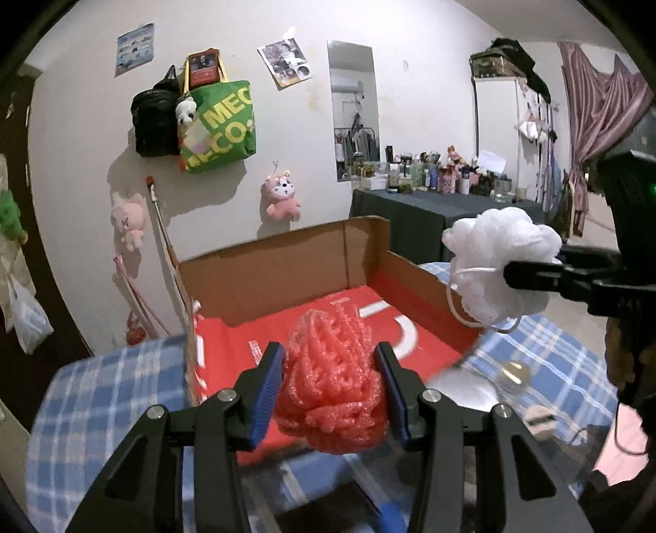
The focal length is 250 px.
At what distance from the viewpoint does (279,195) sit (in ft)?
3.633

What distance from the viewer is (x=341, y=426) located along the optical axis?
75 millimetres

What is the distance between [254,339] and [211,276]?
4.69 inches

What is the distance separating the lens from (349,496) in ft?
0.427

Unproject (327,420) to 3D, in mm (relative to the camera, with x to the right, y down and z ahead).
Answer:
(0, 46, 76)

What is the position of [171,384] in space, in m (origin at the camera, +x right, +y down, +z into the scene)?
(-0.227, 0.145, 0.292)

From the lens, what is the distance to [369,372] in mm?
95

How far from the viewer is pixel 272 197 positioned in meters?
1.120

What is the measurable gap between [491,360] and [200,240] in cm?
124.8

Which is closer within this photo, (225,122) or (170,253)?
(225,122)

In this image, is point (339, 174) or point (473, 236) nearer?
point (473, 236)

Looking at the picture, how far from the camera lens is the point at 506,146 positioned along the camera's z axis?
1.321 metres

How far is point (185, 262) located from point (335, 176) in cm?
112.9

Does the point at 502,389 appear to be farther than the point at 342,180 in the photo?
No

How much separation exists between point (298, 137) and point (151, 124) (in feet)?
2.349

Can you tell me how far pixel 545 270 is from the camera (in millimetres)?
113

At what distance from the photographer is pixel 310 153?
3.838 ft

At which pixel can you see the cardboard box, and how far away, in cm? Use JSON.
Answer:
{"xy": [286, 262], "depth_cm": 40.6}
